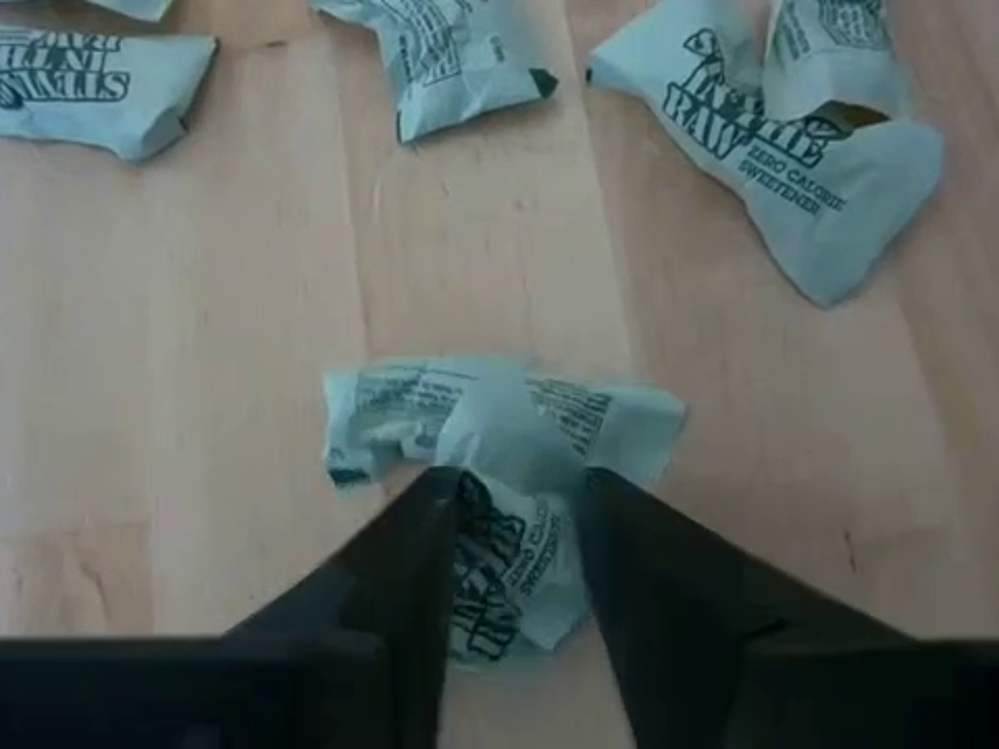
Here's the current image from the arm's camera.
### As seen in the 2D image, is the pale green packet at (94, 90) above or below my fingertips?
Above

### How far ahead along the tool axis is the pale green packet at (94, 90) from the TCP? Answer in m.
0.042 metres

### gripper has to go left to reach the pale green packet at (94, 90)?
Yes

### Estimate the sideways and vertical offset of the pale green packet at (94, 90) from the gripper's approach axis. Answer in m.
0.080 metres left, then 0.064 metres up

